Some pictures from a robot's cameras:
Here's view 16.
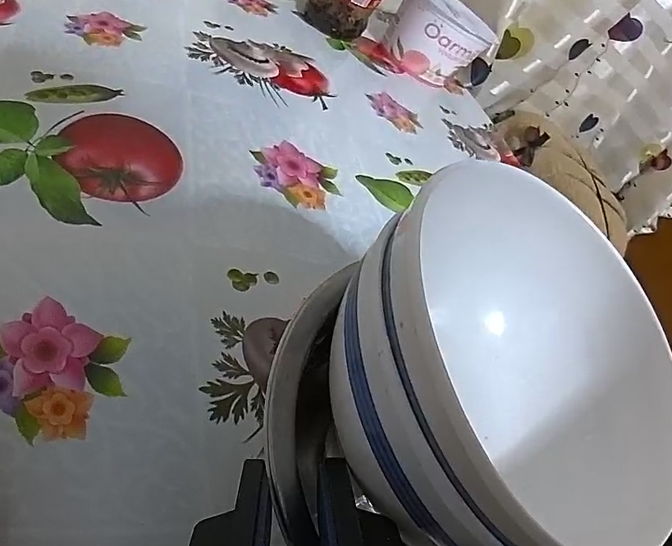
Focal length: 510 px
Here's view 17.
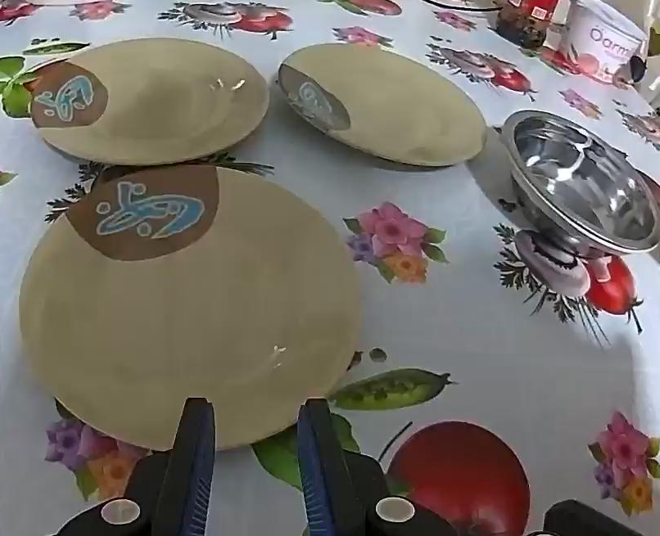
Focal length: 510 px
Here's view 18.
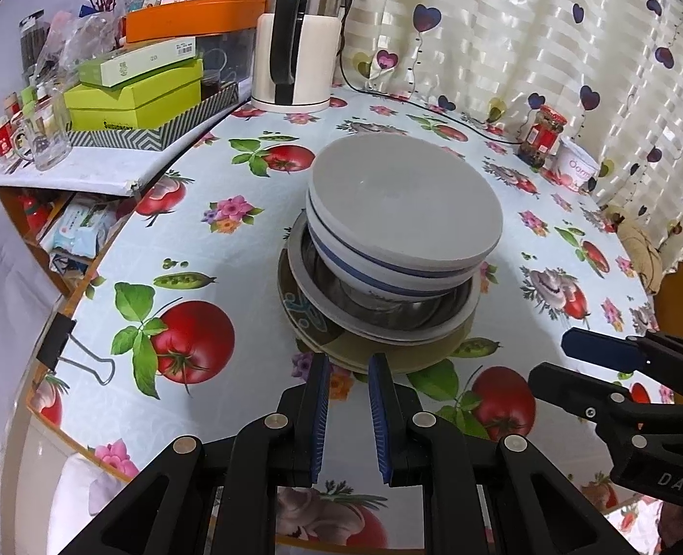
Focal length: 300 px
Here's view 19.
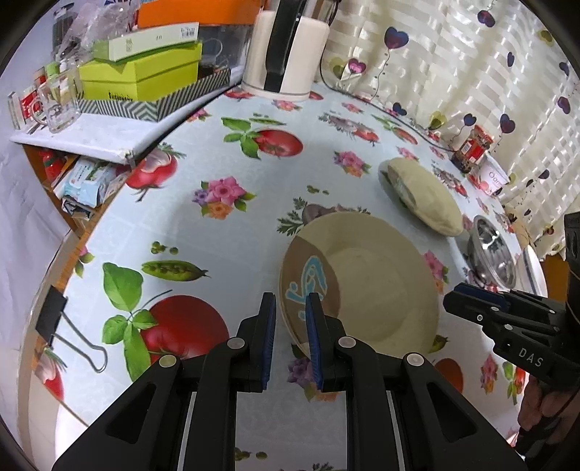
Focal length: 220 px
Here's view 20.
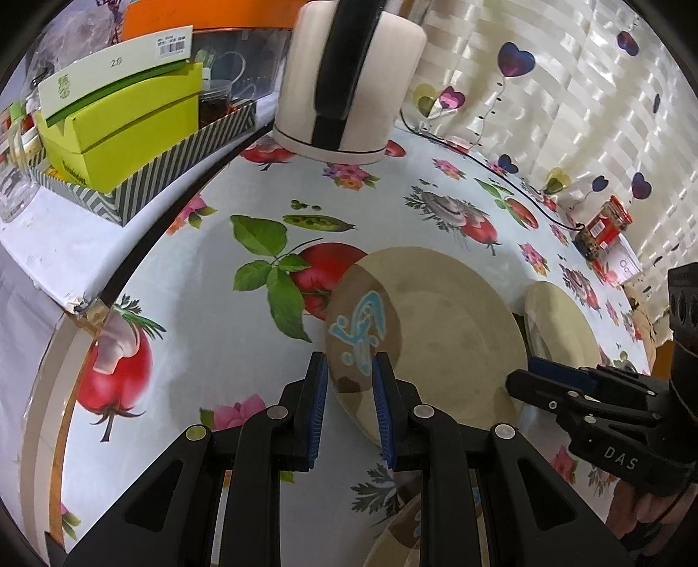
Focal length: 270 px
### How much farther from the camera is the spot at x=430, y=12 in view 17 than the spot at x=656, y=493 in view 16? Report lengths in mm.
427

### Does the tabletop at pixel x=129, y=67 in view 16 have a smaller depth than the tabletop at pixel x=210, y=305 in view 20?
no

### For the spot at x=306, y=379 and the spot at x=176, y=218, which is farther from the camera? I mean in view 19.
spot at x=176, y=218

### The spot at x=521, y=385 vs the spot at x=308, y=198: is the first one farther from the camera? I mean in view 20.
no

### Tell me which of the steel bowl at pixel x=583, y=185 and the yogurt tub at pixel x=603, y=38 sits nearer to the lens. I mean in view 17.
steel bowl

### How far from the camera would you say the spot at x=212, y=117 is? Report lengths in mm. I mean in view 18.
426

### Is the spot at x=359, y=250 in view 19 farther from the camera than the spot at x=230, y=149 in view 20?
no

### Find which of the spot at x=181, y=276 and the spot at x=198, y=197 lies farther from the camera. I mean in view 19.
spot at x=198, y=197

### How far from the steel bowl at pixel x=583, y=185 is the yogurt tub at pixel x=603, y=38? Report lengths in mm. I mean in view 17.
314

